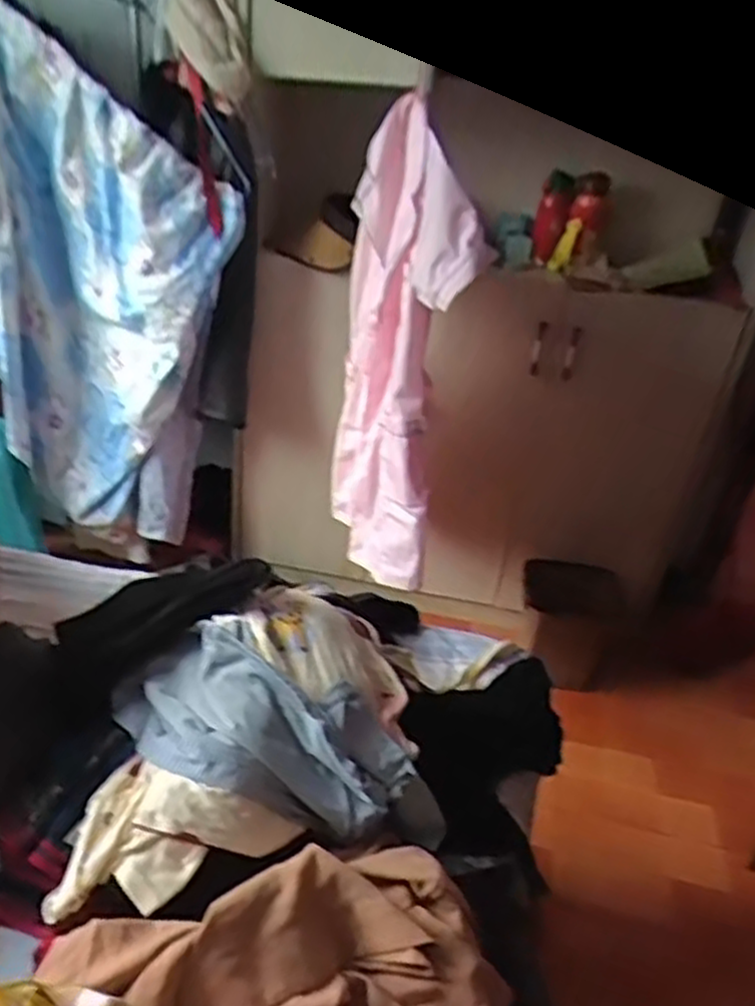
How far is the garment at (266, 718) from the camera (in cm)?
87.0
